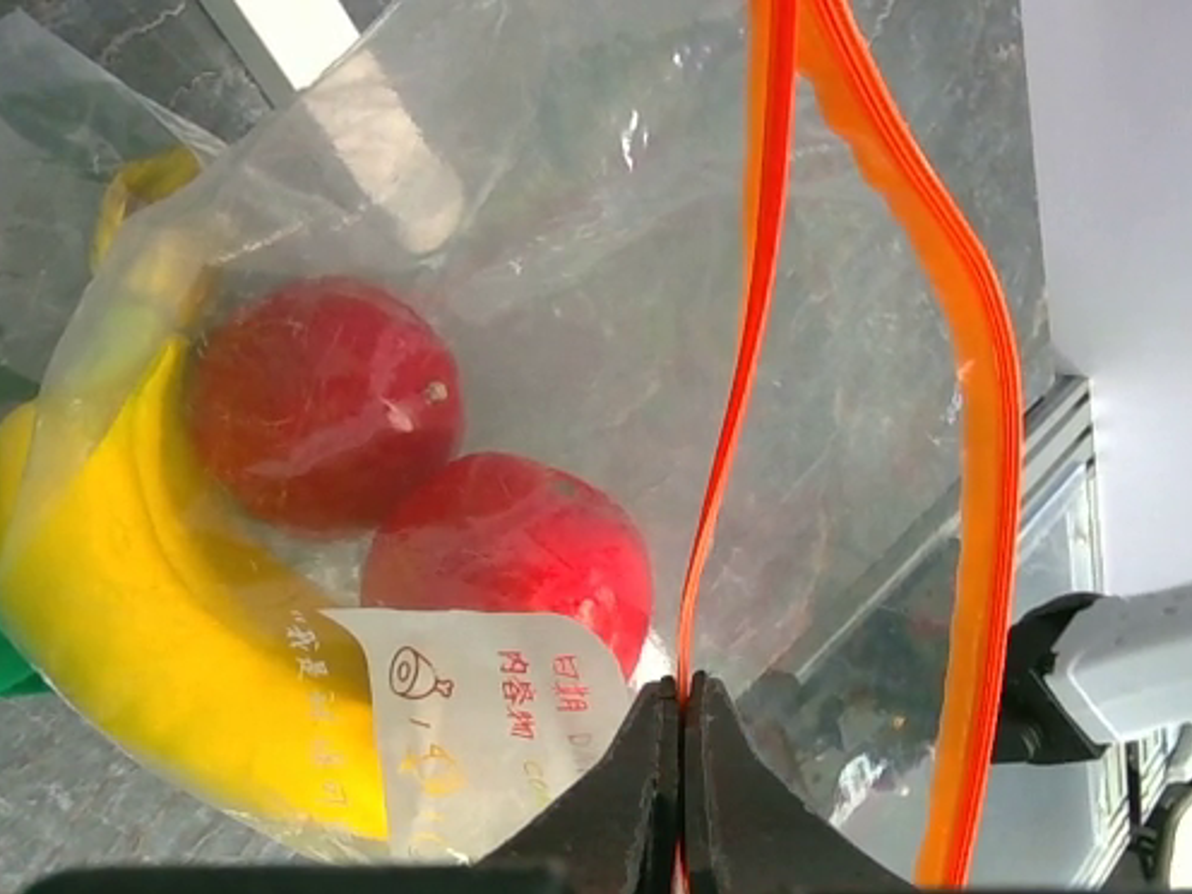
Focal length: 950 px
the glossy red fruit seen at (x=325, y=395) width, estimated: 7.0 cm
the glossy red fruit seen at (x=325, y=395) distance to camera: 24.4 cm
